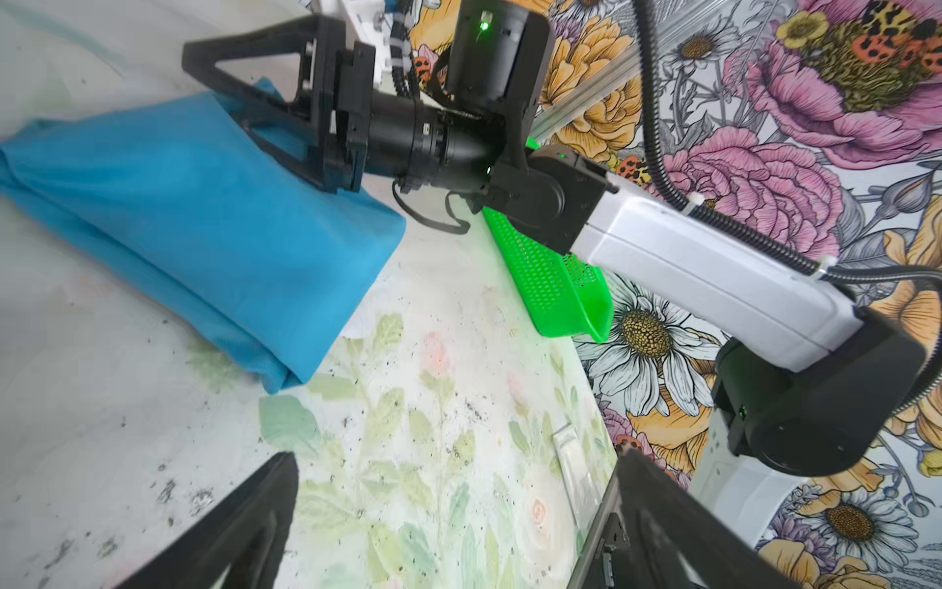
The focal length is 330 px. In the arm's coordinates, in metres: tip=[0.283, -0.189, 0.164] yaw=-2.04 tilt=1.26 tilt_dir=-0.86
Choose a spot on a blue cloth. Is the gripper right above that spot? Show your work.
Blue cloth: pixel (263, 256)
Where the gripper would land: (236, 501)
Error right in the picture ≈ -0.039 m (measured parallel to the ground, though from here the point appears right of the landing spot)
Error up in the picture ≈ 0.123 m
Picture right, in the arm's axes = (cos(yaw), sin(yaw)) = (cos(-2.04), sin(-2.04)) = (-0.452, -0.892)
Picture up, in the arm's axes = (-sin(yaw), cos(yaw)) = (0.892, -0.452)
Move = error right * picture right + error up * picture up = -0.039 * (-0.452, -0.892) + 0.123 * (0.892, -0.452) = (0.127, -0.021) m
New position = tip + move = (0.283, -0.189) + (0.127, -0.021) = (0.410, -0.210) m
Length of the move = sqrt(0.127^2 + (-0.021)^2) = 0.129 m
Lined up (within 0.02 m)? 0.129 >= 0.02, so no
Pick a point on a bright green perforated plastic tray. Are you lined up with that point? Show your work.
Bright green perforated plastic tray: pixel (564, 289)
Where the gripper would land: (236, 501)
Error right in the picture ≈ 0.346 m
Error up in the picture ≈ 0.275 m
Picture right, in the arm's axes = (cos(yaw), sin(yaw)) = (cos(-2.04), sin(-2.04)) = (-0.452, -0.892)
Picture up, in the arm's axes = (-sin(yaw), cos(yaw)) = (0.892, -0.452)
Move = error right * picture right + error up * picture up = 0.346 * (-0.452, -0.892) + 0.275 * (0.892, -0.452) = (0.089, -0.433) m
New position = tip + move = (0.283, -0.189) + (0.089, -0.433) = (0.372, -0.622) m
Length of the move = sqrt(0.089^2 + (-0.433)^2) = 0.442 m
Lined up (within 0.02 m)? 0.442 >= 0.02, so no
